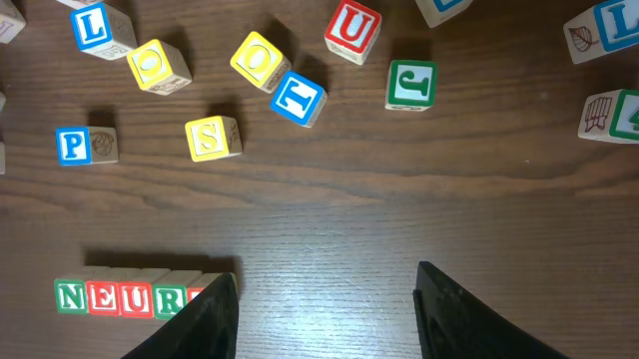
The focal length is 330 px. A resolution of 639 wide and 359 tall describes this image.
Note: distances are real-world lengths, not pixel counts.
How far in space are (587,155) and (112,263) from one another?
0.40m

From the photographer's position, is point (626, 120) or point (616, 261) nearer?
point (626, 120)

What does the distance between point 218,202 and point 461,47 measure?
0.23m

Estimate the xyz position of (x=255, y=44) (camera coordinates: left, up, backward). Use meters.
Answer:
(0.043, 0.095, -0.229)

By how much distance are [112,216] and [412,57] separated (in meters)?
0.29

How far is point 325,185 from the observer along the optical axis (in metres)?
0.26

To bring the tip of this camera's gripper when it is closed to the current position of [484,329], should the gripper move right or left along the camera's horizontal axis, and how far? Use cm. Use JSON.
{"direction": "right", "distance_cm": 3.1}

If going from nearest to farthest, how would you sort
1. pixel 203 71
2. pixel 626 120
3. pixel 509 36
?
pixel 626 120 → pixel 509 36 → pixel 203 71

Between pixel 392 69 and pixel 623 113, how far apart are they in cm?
14.5

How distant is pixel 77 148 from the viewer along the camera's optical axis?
256 mm

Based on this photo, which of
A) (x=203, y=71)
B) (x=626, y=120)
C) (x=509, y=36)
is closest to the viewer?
(x=626, y=120)

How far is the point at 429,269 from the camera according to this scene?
0.09 metres

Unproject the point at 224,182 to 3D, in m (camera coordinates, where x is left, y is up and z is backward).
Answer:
(0.078, -0.004, -0.274)

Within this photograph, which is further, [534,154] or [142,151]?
[142,151]

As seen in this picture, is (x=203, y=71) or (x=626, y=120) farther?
(x=203, y=71)

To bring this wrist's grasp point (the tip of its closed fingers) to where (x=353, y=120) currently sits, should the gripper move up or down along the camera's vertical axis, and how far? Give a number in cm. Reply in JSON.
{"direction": "up", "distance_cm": 8.0}

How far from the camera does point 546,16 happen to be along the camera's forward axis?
228mm

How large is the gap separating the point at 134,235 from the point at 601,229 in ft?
1.24

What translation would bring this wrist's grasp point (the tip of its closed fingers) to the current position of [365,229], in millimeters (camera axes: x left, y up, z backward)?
(-40, -7, -166)

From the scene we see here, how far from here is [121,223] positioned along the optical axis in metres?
0.29

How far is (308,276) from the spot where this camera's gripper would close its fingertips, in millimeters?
184

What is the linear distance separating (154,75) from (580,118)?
1.030 ft

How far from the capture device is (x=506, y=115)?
238 mm

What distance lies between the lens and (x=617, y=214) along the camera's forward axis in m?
0.23

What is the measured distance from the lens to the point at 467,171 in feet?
0.81

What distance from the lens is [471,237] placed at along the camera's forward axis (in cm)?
25.0

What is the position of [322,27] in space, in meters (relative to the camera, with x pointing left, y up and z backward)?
(-0.005, 0.117, -0.250)
